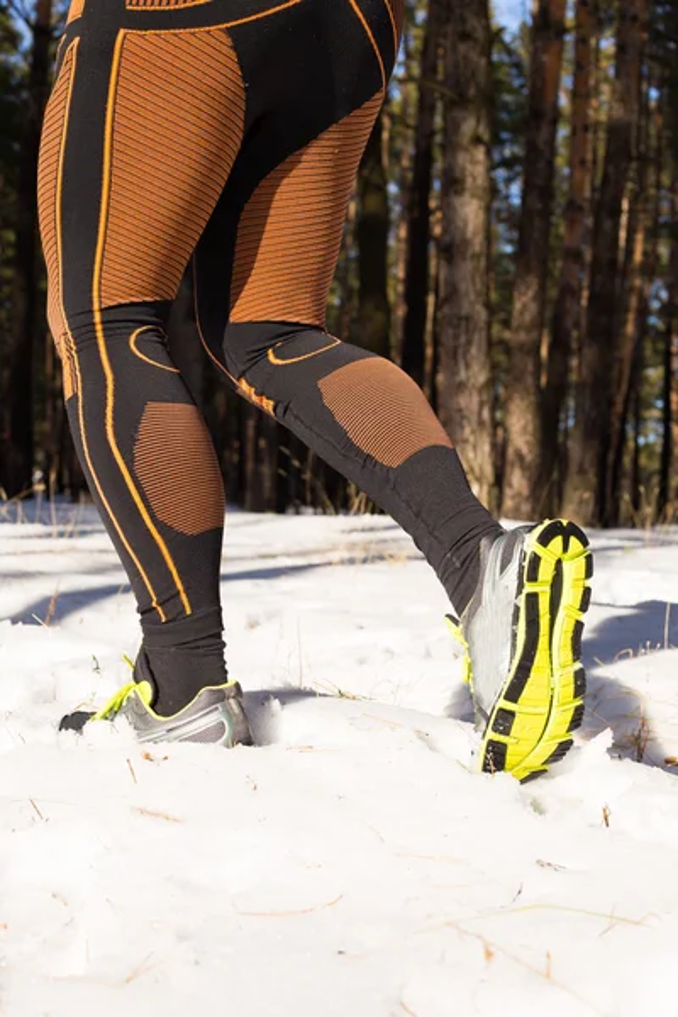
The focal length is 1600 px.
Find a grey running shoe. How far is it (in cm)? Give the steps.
Position in the image: (527, 644)
Edges: (517, 777), (538, 526)
Span in pixels = sqrt((538 - 517)**2 + (777 - 526)**2) = 252 px
True span ~ 25.5 cm
Distance = focal length * true span / span in pixels = 1600 * 25.5 / 252 = 161.9 cm
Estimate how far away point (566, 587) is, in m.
1.617
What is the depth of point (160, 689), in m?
1.759
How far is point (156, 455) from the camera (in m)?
1.739
